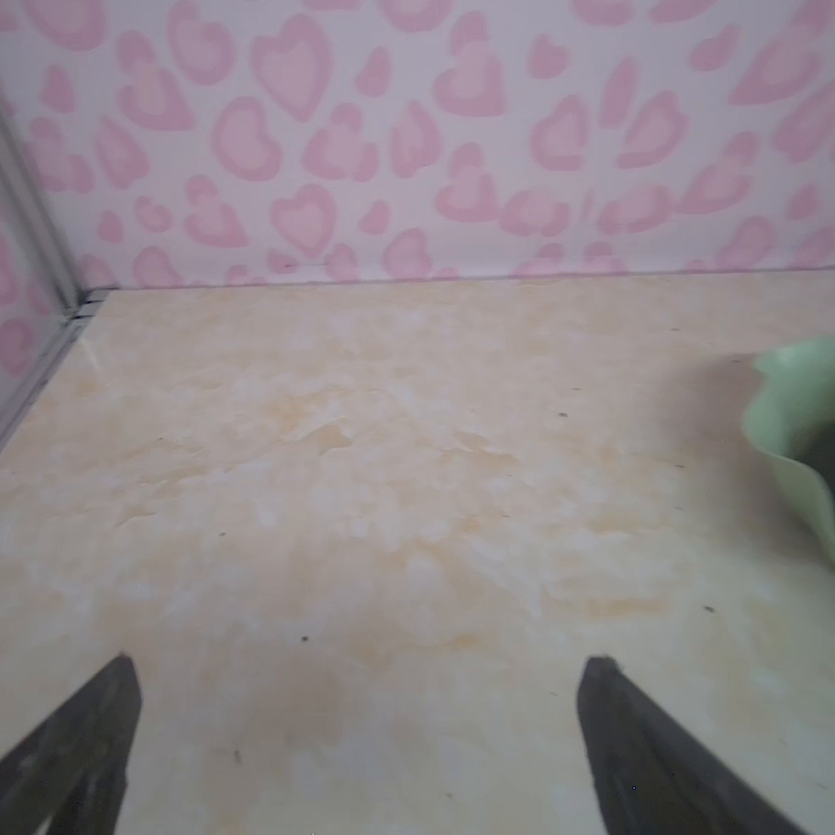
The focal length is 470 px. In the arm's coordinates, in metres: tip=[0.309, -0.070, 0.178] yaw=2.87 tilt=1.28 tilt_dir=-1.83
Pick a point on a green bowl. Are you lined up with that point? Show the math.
Green bowl: at (833, 378)
Spot straight below the gripper: (364, 830)
Gap right in the image ≈ 0.330 m
Gap up in the image ≈ 0.214 m
Image right, in the arm's axes = (cos(yaw), sin(yaw)) = (cos(2.87), sin(2.87)) = (-0.963, 0.268)
Image up, in the arm's axes = (-sin(yaw), cos(yaw)) = (-0.268, -0.963)
Move = gap right · image right + gap up · image up = 0.330 · (-0.963, 0.268) + 0.214 · (-0.268, -0.963) = (-0.375, -0.118) m
Goal = tip + move = (0.309, -0.070) + (-0.375, -0.118) = (-0.066, -0.188) m
Distance to move = √((-0.375)² + (-0.118)²) = 0.393 m
Lined up (within 0.02 m)? 0.393 ≥ 0.02, so no
